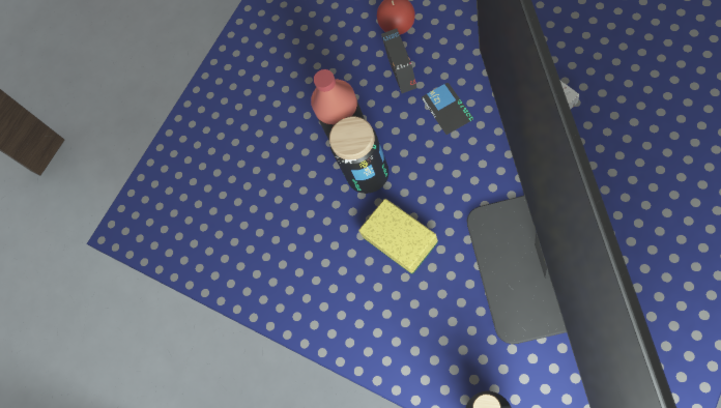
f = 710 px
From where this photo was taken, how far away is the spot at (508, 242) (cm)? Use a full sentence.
The spot at (508, 242) is at a depth of 108.7 centimeters.
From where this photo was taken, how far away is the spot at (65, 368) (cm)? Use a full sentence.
The spot at (65, 368) is at a depth of 217.8 centimeters.
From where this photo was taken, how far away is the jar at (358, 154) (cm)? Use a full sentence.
The jar at (358, 154) is at a depth of 104.0 centimeters.
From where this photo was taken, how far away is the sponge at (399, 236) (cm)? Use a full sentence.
The sponge at (399, 236) is at a depth of 109.6 centimeters.
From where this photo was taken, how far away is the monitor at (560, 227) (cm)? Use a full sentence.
The monitor at (560, 227) is at a depth of 74.1 centimeters.
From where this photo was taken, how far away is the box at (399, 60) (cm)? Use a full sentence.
The box at (399, 60) is at a depth of 116.1 centimeters.
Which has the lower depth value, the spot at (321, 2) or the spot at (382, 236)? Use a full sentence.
Between the spot at (382, 236) and the spot at (321, 2), the nearer to the camera turns out to be the spot at (382, 236).
